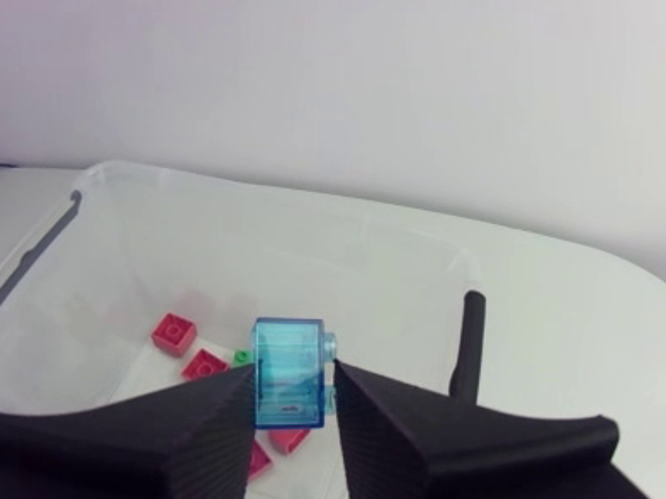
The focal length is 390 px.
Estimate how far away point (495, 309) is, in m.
0.391
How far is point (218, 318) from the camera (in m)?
0.332
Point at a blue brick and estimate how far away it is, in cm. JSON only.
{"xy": [291, 374], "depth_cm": 10.7}
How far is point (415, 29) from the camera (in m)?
0.337
